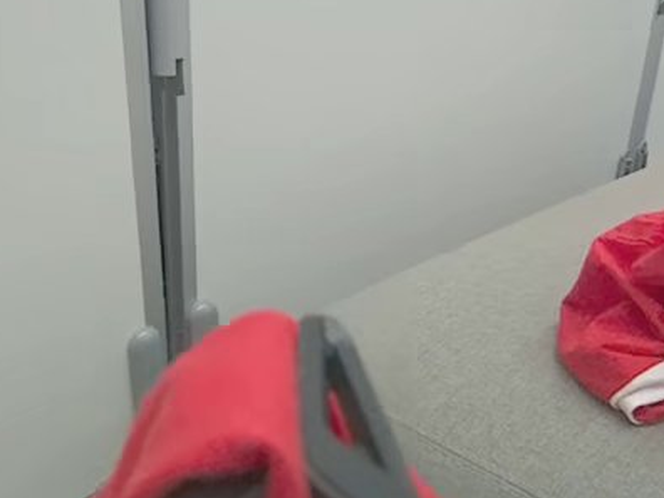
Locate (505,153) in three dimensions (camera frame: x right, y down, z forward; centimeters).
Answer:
(25.9, -14.2, 123.4)

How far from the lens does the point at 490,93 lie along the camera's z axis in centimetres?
114.9

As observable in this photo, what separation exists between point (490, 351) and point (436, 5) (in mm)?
576

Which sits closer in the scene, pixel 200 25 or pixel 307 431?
pixel 307 431

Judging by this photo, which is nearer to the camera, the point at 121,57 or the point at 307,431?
the point at 307,431

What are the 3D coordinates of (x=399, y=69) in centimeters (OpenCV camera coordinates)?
(8.2, -21.5, 99.4)

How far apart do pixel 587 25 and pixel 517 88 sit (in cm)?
18.4

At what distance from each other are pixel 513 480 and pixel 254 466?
42.2 centimetres

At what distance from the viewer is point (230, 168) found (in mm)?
854

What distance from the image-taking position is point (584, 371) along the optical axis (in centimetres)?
50.5

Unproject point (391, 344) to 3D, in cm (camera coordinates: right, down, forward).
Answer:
(4.3, 6.9, 58.7)

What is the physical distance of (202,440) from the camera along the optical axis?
7.8 cm

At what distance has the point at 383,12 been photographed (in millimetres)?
941

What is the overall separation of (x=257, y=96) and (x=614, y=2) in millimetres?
737

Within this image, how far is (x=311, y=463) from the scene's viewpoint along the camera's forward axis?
0.080 metres

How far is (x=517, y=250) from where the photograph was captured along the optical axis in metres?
0.726

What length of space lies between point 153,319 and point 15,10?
1.084 feet

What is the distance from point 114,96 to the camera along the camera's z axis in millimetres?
721

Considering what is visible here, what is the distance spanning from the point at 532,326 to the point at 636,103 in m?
1.044

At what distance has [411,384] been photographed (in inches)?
21.44
